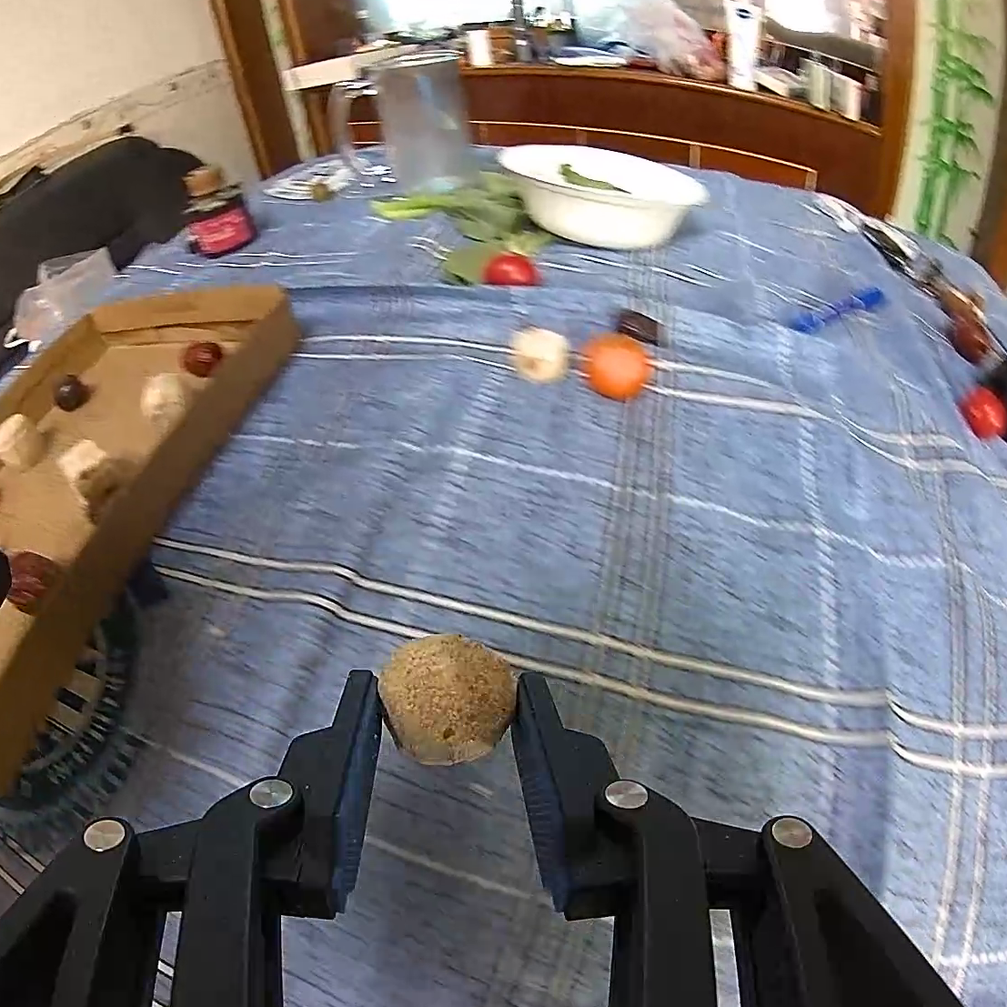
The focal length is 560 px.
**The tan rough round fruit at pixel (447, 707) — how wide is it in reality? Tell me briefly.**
Looks like 0.027 m.

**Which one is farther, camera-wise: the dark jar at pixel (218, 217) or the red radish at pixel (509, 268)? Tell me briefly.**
The dark jar is the farther one.

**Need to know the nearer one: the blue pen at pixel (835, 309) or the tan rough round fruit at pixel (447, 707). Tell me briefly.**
The closer one is the tan rough round fruit.

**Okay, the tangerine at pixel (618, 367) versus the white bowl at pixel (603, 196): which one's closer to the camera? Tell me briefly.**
The tangerine, I think.

